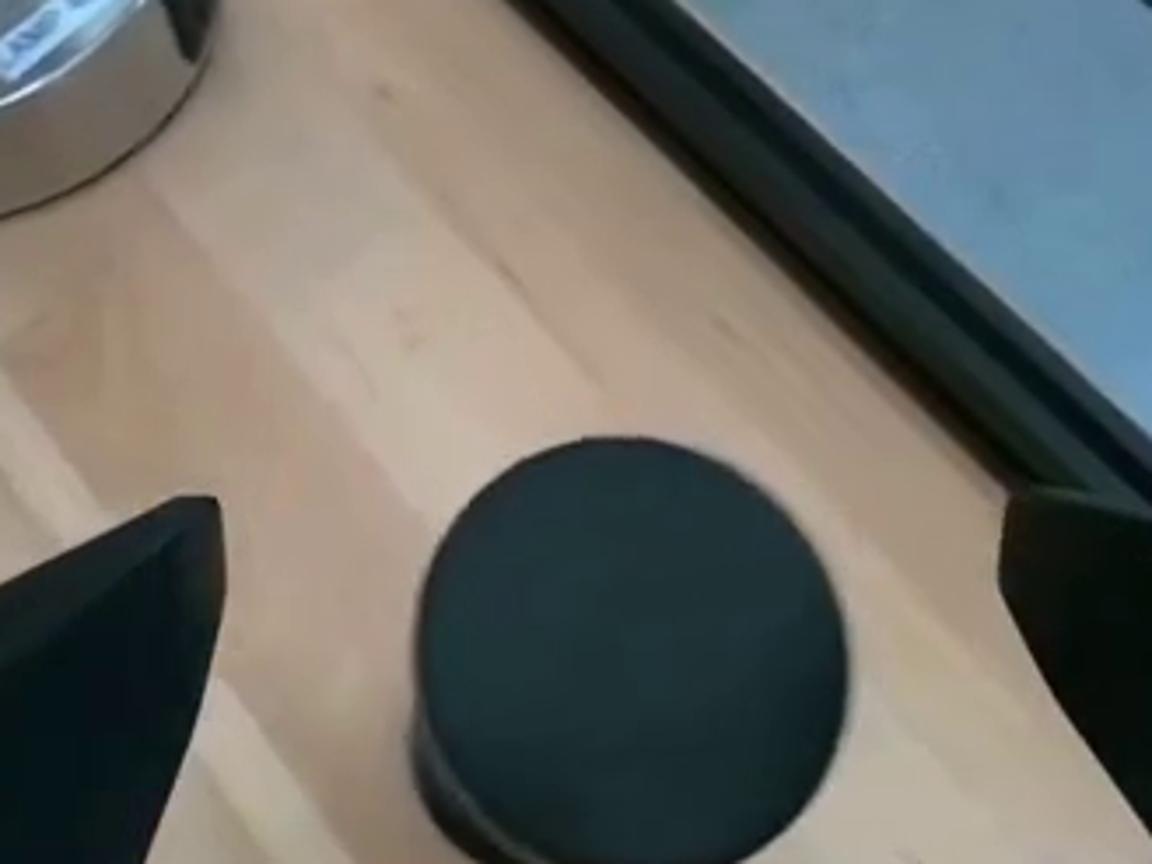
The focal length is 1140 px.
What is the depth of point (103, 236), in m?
0.25
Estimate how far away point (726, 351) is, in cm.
24.7
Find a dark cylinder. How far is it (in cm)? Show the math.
Position in the image: (628, 655)
Edge pixels: (414, 652), (848, 670)
Size in the image = sqrt((848 - 414)^2 + (670 - 652)^2) = 434 px
Physical size ≈ 4.6 cm
Distance = focal length * physical size / size in the image = 1140 * 4.6 / 434 = 12.1 cm
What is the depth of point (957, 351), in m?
0.24
